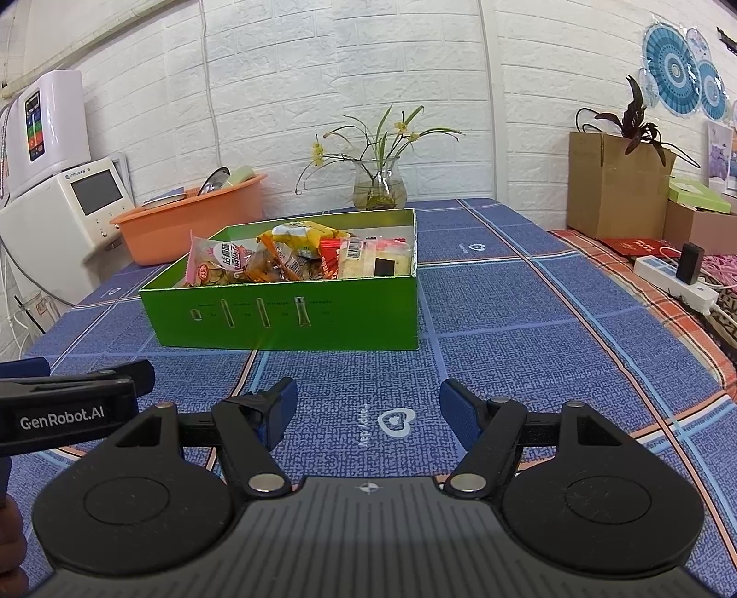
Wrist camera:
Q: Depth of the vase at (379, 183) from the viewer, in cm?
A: About 65.8 centimeters.
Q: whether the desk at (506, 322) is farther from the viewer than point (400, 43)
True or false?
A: False
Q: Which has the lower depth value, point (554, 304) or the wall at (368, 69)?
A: Closer: point (554, 304)
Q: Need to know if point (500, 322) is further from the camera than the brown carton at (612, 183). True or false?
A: False
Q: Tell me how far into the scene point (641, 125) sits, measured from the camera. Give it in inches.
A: About 20.6 inches from the camera.
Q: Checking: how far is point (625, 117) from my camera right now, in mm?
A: About 553 millimeters.
